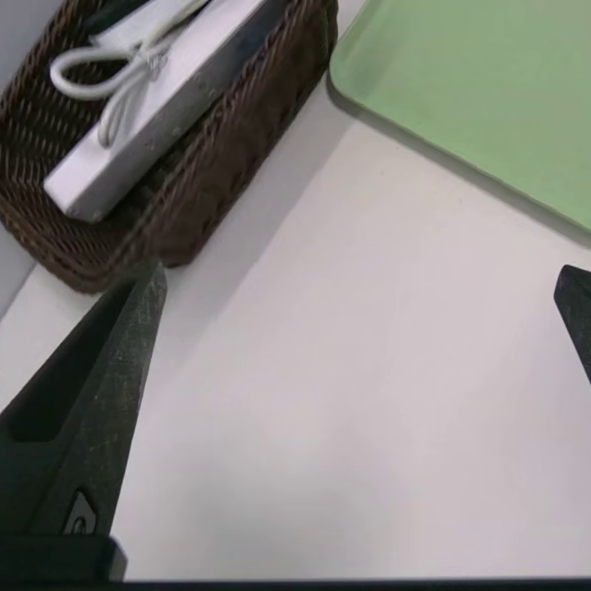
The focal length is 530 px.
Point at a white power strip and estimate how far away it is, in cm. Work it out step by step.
Position in the image: (98, 171)
Endpoints: (150, 83), (193, 123)
Size in the image = sqrt((193 - 150)^2 + (123 - 83)^2) = 59 px
Physical size ≈ 4.6 cm
Depth = focal length * physical size / size in the image = 530 * 4.6 / 59 = 41.3 cm
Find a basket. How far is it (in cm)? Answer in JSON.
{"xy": [160, 224], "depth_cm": 33.4}
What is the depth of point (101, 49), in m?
0.38
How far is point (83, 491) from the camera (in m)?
0.08
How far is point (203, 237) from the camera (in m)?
0.42
